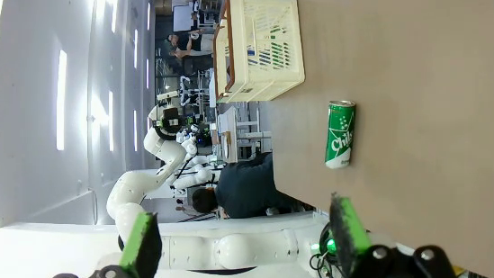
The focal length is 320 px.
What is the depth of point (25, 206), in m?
2.138
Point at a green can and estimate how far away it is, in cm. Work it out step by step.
Position in the image: (341, 111)
Endpoints: (327, 133), (352, 135)
Span in pixels = √((352 − 327)² + (135 − 133)²) = 25 px
Actual span ≈ 4.9 cm
Depth = focal length × actual span / span in pixels = 320 × 4.9 / 25 = 62.7 cm
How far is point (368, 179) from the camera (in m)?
0.585
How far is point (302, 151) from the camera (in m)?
0.924
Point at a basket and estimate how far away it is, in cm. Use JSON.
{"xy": [259, 66], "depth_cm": 84.8}
